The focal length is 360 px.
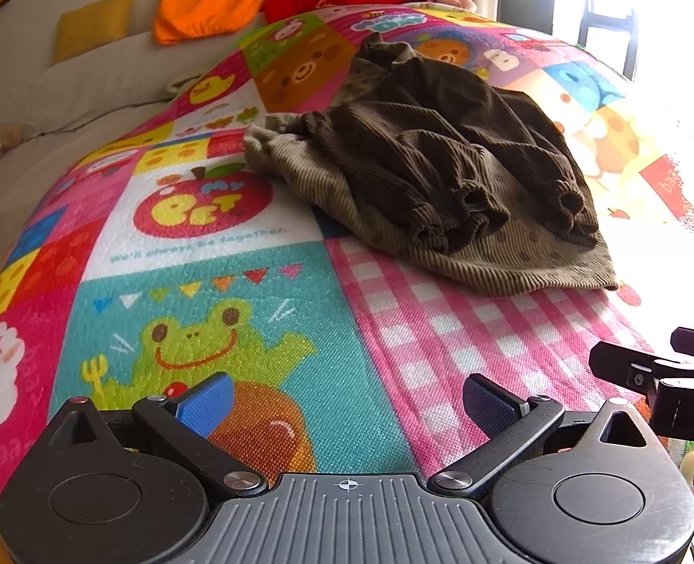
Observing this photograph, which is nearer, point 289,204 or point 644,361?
point 644,361

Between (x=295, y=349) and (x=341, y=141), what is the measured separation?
0.201 m

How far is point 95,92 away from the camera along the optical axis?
91.2 cm

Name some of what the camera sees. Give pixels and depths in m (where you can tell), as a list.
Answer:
- pale sofa [58, 115]
- crumpled brown corduroy garment [442, 178]: 0.239 m
- colourful cartoon play mat [192, 308]: 0.205 m

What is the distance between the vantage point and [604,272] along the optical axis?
22.2cm

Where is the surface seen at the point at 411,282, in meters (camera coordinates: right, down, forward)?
(0.042, 0.000, 0.229)

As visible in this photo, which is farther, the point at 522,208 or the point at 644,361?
the point at 522,208

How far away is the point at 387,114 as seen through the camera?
339 millimetres

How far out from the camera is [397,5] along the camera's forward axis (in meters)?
0.617

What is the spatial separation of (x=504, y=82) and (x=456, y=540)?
496 mm

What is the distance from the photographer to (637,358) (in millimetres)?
116

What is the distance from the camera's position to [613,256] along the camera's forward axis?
10.19 inches

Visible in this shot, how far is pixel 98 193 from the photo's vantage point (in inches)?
13.61

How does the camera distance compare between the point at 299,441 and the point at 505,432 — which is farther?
the point at 299,441

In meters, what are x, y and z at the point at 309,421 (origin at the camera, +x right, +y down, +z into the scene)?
(-0.017, 0.064, 0.155)

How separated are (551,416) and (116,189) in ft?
1.435

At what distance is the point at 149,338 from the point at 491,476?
19.2 centimetres

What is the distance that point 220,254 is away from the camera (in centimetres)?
24.6
